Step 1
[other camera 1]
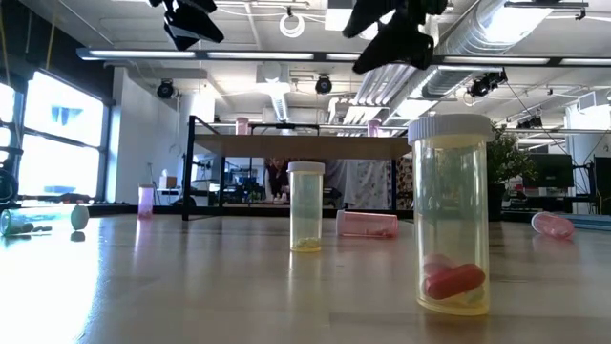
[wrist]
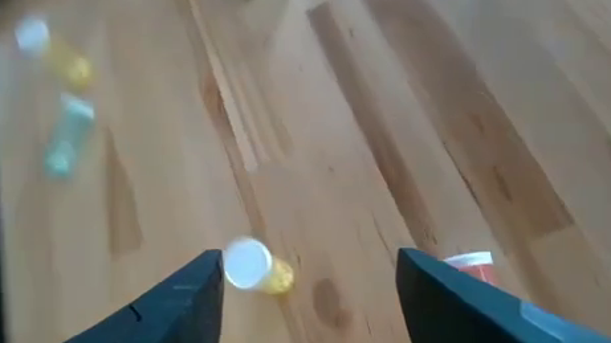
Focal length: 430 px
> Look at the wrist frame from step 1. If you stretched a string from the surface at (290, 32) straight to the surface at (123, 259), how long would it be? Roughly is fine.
A straight line from the surface at (290, 32) to the surface at (123, 259) would be 22 cm long.
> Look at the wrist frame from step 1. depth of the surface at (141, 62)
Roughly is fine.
From the lens, the surface at (141, 62) is about 38 cm away.
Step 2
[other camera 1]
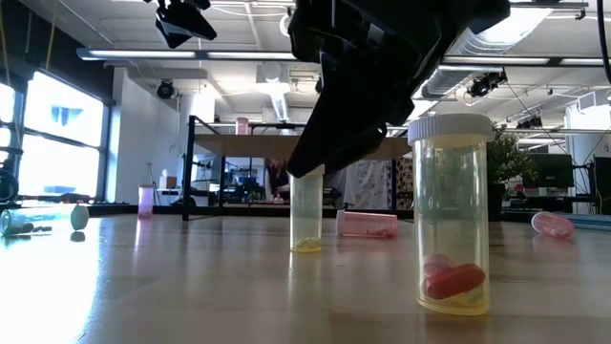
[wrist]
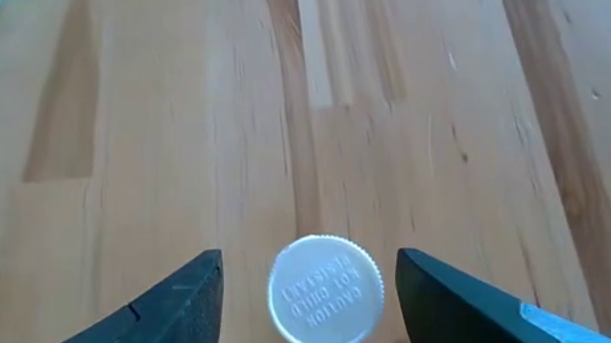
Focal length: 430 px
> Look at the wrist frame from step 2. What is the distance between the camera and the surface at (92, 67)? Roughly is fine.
The range from the camera to the surface at (92, 67) is 19 cm.
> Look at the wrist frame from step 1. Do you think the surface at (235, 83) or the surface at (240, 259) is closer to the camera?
Looking at the surface at (235, 83) and the surface at (240, 259), the camera sits closer to the surface at (240, 259).
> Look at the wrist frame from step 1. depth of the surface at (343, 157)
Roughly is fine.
The surface at (343, 157) lies at roughly 30 cm from the camera.
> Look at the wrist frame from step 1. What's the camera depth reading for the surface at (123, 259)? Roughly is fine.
The camera is separated from the surface at (123, 259) by 32 cm.
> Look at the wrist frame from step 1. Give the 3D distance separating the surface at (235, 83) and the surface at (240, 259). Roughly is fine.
The 3D distance between the surface at (235, 83) and the surface at (240, 259) comes to 17 cm.
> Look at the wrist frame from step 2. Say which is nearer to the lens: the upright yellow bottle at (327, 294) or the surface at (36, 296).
Of the upright yellow bottle at (327, 294) and the surface at (36, 296), nearest the camera position is the upright yellow bottle at (327, 294).
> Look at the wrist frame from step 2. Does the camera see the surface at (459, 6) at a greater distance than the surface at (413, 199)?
yes
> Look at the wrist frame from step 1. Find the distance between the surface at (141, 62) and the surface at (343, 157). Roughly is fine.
Measured point to point, the surface at (141, 62) and the surface at (343, 157) are 21 cm apart.
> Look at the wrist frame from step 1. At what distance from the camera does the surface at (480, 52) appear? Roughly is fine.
Seen from the camera, the surface at (480, 52) lies at a depth of 31 cm.
